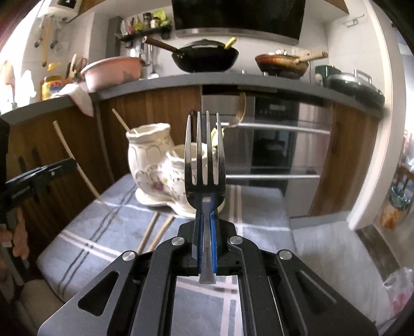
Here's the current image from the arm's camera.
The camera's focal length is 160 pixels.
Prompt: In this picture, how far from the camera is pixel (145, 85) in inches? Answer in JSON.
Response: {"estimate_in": 19.8}

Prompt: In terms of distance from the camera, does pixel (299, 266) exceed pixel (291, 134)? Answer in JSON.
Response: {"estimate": false}

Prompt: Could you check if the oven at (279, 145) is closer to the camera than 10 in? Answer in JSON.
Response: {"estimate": false}

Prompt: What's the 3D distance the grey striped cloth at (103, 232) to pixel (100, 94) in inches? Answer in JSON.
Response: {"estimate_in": 23.1}

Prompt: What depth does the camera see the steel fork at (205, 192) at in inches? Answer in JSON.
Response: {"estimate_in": 4.2}

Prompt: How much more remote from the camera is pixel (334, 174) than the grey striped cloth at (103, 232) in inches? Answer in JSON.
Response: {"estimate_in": 16.2}

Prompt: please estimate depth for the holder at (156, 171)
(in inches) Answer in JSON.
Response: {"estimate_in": 9.9}

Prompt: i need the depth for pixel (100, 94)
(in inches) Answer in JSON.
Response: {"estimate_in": 20.1}

